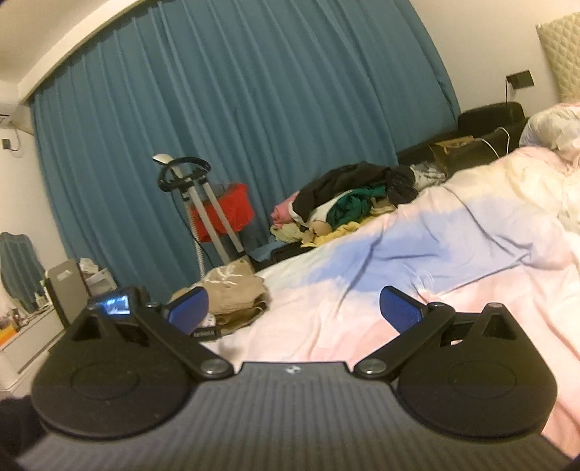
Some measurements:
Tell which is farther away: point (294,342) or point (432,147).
Point (432,147).
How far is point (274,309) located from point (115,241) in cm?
162 cm.
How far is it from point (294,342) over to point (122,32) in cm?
218 cm.
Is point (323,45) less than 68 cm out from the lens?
No.
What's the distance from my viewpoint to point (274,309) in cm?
45 cm.
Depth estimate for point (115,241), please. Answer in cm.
155 cm.
